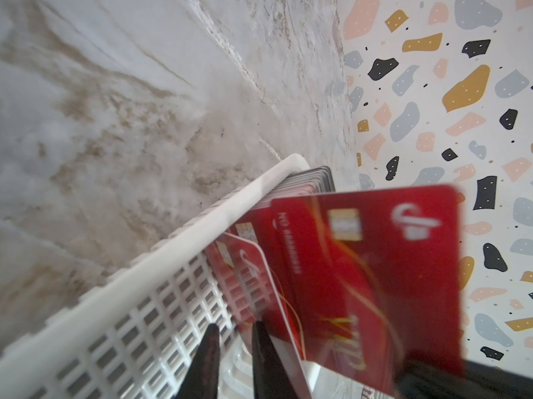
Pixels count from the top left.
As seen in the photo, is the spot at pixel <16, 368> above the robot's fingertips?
no

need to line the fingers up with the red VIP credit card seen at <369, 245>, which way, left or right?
right

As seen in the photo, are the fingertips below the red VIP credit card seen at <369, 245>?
yes

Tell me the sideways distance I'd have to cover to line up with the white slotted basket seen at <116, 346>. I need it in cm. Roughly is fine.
4 left

